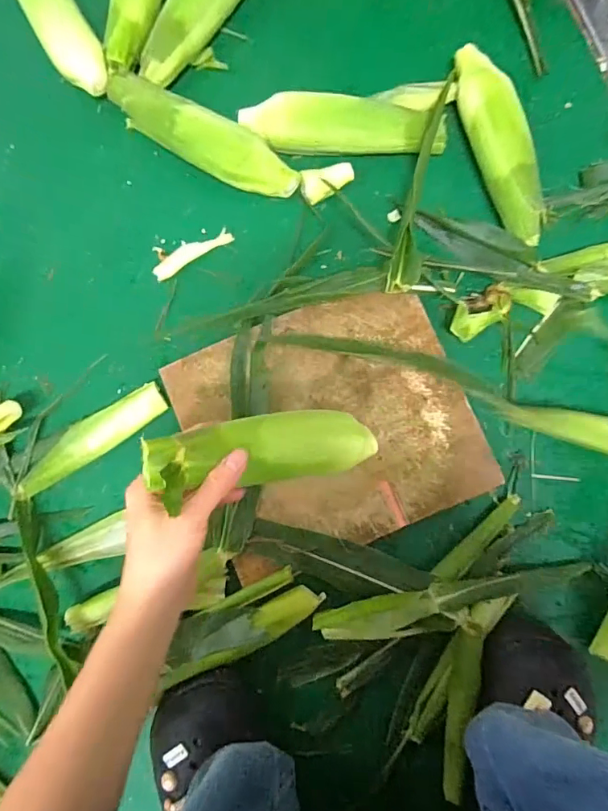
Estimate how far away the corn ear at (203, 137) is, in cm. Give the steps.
Opposite edges: (108, 84), (297, 190)
Physical size ≈ 24.3 cm
Size in the image = sqrt((297 - 108)^2 + (190 - 84)^2) = 217 px
Focal length ≈ 460 px
Distance = focal length * physical size / size in the image = 460 * 24.3 / 217 = 51.5 cm
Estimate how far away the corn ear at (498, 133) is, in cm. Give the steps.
Opposite edges: (464, 45), (538, 244)
Physical size ≈ 23.6 cm
Size in the image = sqrt((538 - 464)^2 + (244 - 45)^2) = 212 px
Distance = focal length * physical size / size in the image = 460 * 23.6 / 212 = 51.2 cm
